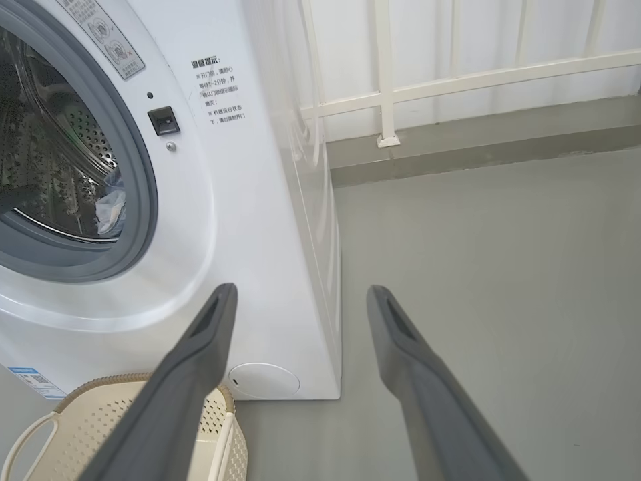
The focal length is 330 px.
Prompt: Give the depth of point <251, 170> relative to the camera.
Response: 27.3 cm

Prompt: quick q: point <559, 453> farther from cam than point <531, 88>?
Response: No

Prompt: Taking point <189, 402> as the closer one, how much farther is point <177, 95>?
Response: 18.8 cm

Prompt: If I drew a straight line from point <251, 170> to point <177, 95>, how long would it be?
Response: 8.3 cm

